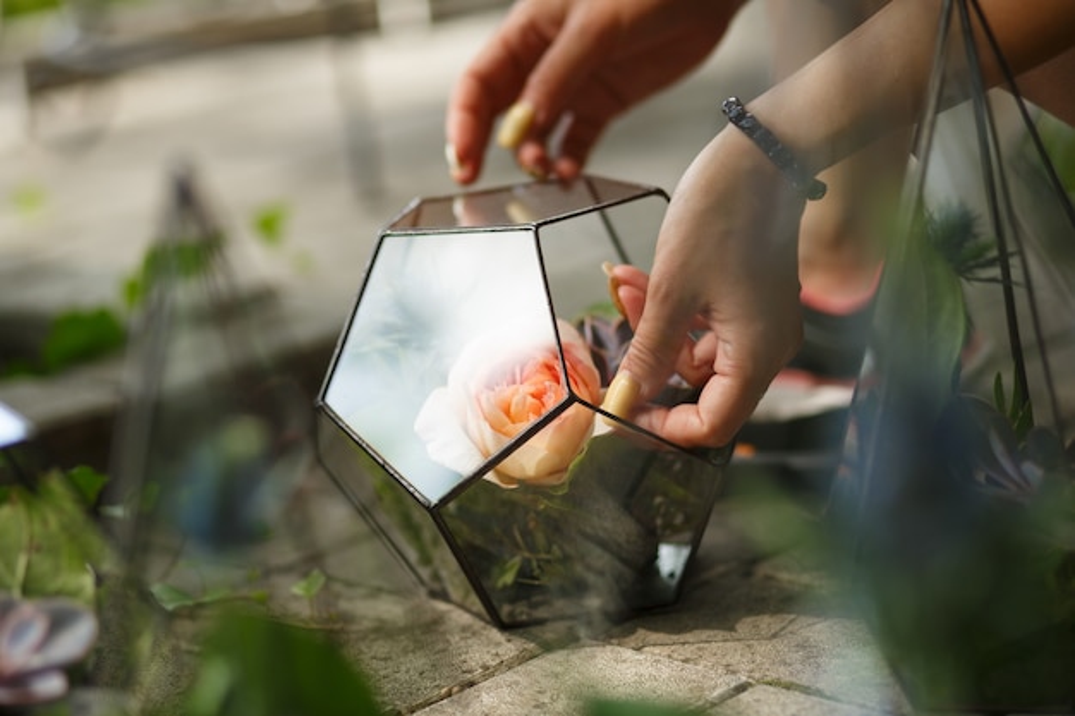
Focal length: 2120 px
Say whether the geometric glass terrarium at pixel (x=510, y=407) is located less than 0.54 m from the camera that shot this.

no

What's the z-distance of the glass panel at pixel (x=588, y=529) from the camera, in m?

The estimated depth of the glass panel at pixel (x=588, y=529) from the camera is 0.874 m.

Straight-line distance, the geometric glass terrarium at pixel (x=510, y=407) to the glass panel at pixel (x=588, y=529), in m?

The distance separating the geometric glass terrarium at pixel (x=510, y=407) and the glass panel at pixel (x=588, y=529) is roughly 0.067 m.

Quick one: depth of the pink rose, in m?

From the lens, the pink rose is about 0.842 m away.

